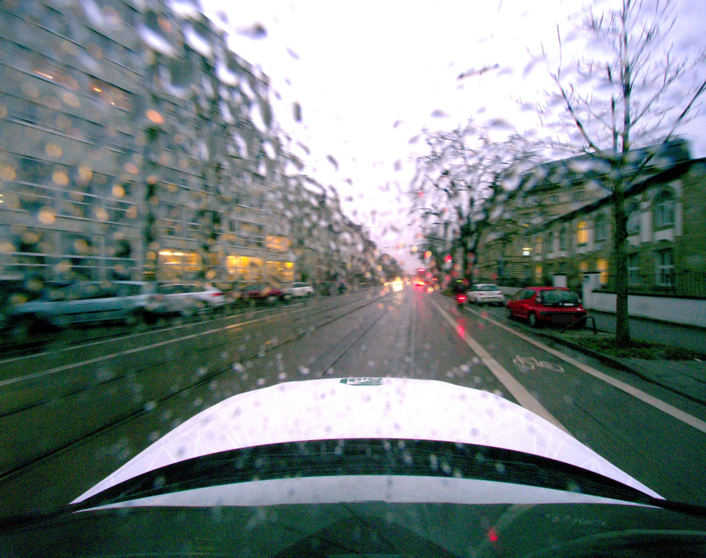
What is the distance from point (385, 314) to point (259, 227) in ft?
83.0

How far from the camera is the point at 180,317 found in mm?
11135

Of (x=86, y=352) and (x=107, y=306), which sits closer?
(x=86, y=352)

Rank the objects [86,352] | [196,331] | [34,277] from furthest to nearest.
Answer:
[34,277], [196,331], [86,352]

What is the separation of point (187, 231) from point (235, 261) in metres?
5.66

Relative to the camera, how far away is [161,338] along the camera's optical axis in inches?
271

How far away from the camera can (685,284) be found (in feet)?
48.5

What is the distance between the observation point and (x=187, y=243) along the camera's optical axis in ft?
76.4

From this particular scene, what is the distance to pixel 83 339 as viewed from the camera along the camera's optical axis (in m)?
6.94

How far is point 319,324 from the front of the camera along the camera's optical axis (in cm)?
916

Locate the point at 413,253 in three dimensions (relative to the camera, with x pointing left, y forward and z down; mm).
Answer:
(-14728, 70688, -6348)

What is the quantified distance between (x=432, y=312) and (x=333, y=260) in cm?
3856

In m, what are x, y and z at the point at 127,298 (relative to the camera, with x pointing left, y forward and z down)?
(8.00, 9.16, 0.73)

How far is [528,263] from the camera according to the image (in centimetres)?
4218

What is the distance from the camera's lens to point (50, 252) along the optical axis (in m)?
14.6

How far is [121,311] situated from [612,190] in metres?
14.9

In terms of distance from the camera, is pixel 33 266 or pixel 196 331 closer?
pixel 196 331

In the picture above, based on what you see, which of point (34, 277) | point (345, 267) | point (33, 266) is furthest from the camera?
point (345, 267)

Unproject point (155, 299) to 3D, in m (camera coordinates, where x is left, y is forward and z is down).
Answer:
(7.38, 9.65, 0.78)

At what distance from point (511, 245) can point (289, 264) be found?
118 ft

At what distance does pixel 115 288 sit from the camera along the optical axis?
357 inches

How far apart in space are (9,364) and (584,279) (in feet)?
66.7

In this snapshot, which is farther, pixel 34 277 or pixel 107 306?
pixel 34 277
